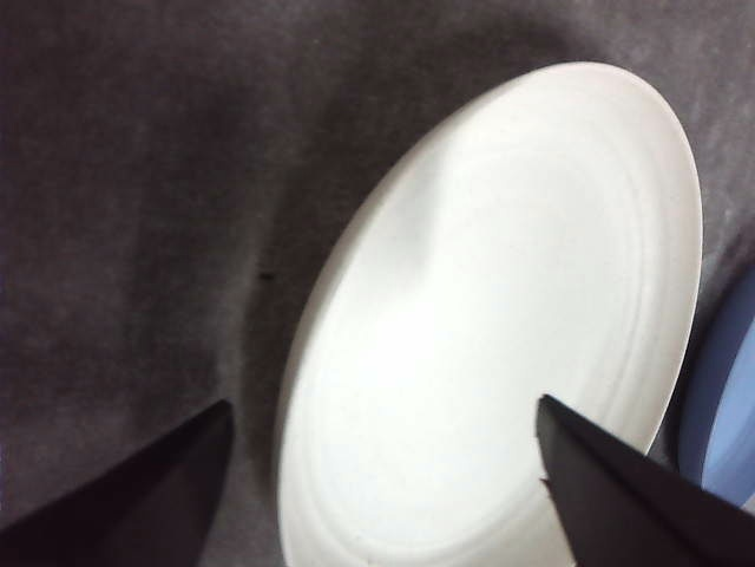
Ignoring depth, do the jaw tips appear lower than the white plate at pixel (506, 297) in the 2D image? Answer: yes
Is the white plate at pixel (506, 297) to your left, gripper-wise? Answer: no
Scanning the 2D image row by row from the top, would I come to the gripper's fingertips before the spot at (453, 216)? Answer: no
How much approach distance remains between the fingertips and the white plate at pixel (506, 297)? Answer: 77 millimetres
